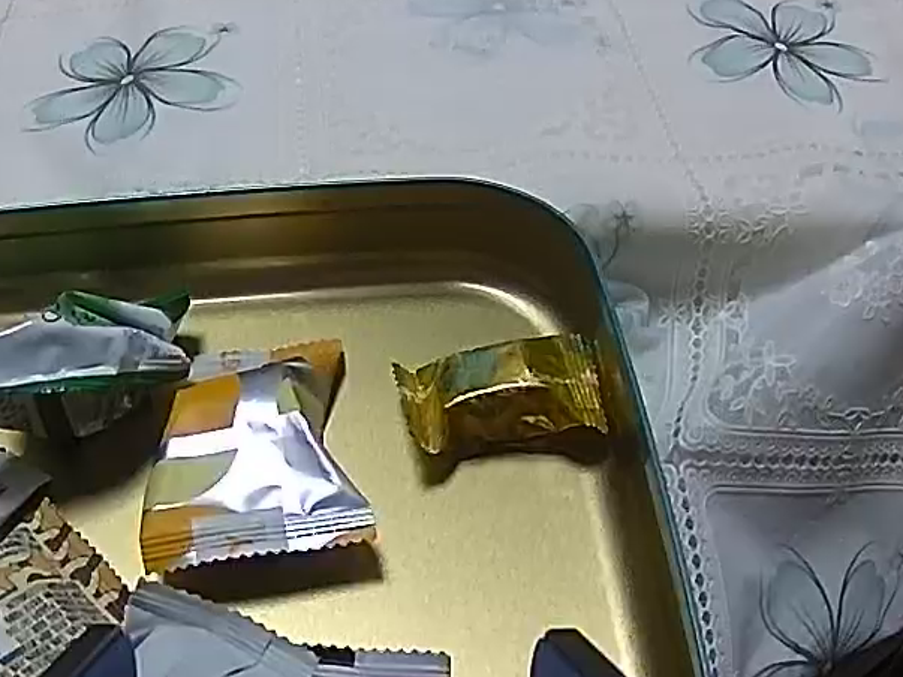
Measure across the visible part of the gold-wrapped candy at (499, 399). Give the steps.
True span ≈ 2.4 cm
Edge pixels: (491, 347), (508, 446)
Span in pixels = √((508 - 491)² + (446 - 347)²) = 100 px
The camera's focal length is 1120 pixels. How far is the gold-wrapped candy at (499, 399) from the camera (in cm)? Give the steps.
Distance = focal length · true span / span in pixels = 1120 · 2.4 / 100 = 26.9 cm
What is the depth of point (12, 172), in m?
0.368
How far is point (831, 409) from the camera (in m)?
0.306
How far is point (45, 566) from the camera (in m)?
0.244
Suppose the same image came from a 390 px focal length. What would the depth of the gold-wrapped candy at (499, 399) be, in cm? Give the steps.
Distance = focal length · true span / span in pixels = 390 · 2.4 / 100 = 9.4 cm
